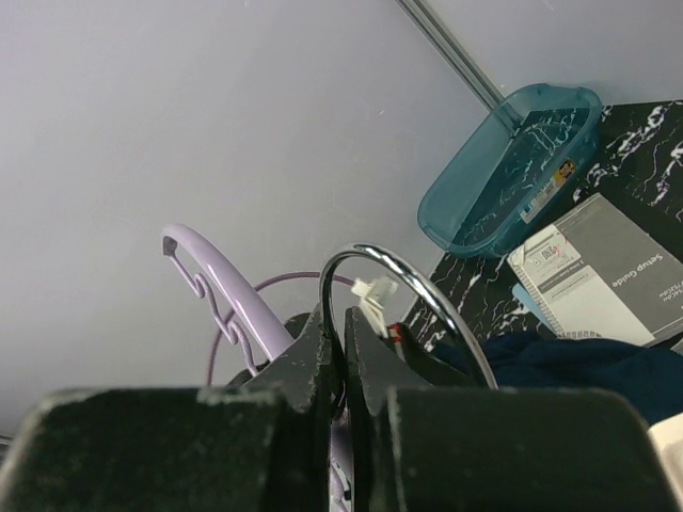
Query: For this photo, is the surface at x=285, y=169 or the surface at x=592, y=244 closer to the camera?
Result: That would be the surface at x=592, y=244.
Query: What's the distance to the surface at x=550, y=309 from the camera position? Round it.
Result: The camera is 25 inches from the surface at x=550, y=309.
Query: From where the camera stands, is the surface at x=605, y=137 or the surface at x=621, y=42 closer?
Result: That's the surface at x=621, y=42.
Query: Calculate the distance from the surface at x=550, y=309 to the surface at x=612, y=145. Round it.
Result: Close to 13 inches.
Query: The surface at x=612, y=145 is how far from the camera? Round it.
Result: It's 29 inches away.
